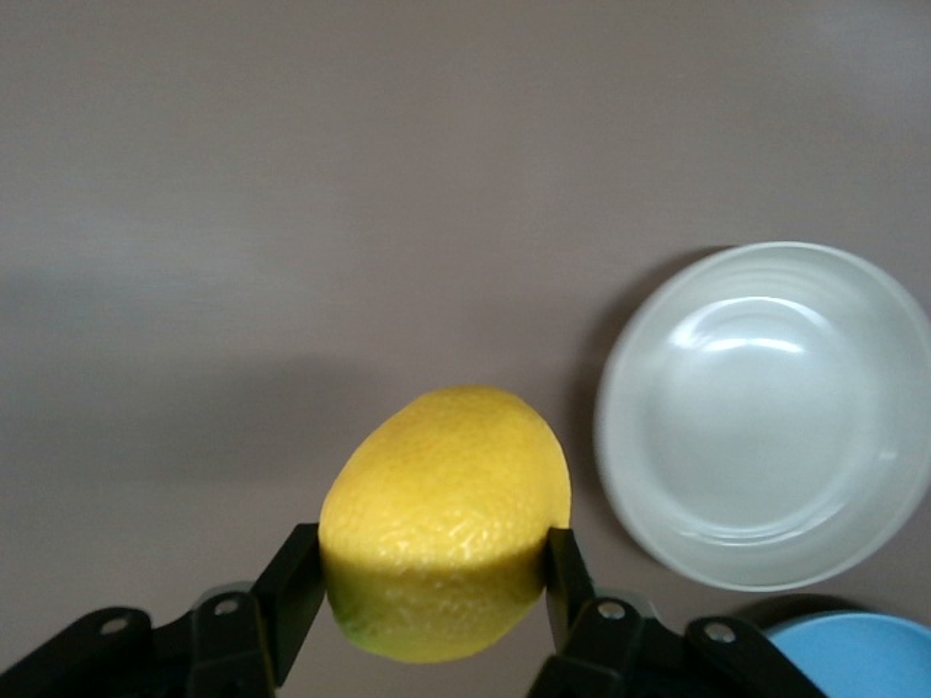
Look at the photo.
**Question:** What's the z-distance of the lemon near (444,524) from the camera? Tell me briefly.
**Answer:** Looks like 124 millimeters.

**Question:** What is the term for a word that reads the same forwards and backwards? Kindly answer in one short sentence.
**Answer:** Such a word is called a palindrome.

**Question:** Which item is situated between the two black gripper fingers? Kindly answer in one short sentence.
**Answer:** A lemon is situated between the two gripper fingers.

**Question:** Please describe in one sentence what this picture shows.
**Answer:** A black gripper holds a yellow lemon above a plain greyish surface, with a white dish and part of a blue object to the right.

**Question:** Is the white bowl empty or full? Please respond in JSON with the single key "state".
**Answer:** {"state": "empty"}

